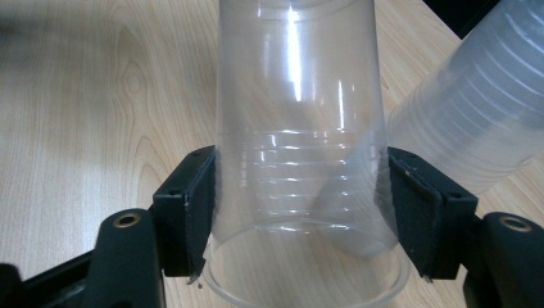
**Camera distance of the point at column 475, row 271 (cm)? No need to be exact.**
6 cm.

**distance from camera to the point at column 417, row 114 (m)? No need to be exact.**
About 0.13 m from the camera.

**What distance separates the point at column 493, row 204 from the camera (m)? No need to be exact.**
Around 0.27 m.

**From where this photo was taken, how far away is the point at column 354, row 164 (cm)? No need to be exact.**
The camera is 8 cm from the point at column 354, row 164.

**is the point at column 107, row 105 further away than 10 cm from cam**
Yes.

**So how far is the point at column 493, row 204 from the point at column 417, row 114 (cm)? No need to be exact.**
That's roughly 22 cm.

